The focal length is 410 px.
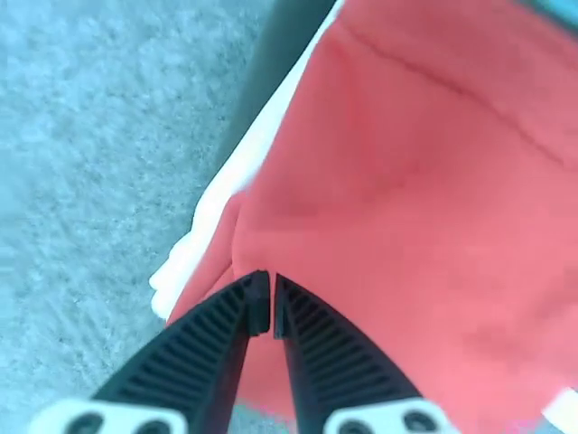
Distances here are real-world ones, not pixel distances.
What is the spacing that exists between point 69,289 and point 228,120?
0.12 metres

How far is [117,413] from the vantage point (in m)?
0.07

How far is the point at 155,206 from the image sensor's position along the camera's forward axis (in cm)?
19.7

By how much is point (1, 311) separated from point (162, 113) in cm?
14.0

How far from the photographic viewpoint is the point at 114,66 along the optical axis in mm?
172

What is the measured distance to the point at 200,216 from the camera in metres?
0.16

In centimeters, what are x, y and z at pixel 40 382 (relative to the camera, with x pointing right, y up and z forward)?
(-14.5, -9.2, 22.8)

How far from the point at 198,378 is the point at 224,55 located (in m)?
0.13

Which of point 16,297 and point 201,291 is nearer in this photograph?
point 201,291

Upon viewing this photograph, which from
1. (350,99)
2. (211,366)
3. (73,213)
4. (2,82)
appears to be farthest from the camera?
(73,213)

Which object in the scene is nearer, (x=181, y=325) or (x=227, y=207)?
(x=181, y=325)

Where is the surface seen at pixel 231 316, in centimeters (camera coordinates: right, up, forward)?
(-1.8, -2.7, 10.9)

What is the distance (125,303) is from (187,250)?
70 millimetres

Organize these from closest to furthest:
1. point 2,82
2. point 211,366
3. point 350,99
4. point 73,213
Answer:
point 211,366 → point 350,99 → point 2,82 → point 73,213

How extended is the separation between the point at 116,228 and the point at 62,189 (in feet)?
0.10

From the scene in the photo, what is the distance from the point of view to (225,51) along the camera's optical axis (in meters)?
0.17

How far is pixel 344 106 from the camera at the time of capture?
0.476 feet

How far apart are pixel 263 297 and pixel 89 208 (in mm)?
121

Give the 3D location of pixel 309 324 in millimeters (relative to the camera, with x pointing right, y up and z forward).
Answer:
(3, -28, 107)

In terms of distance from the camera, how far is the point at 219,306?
113mm

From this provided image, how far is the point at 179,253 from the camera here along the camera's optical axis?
17.1 cm

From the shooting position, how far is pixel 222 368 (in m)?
0.09

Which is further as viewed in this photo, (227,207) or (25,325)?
(25,325)
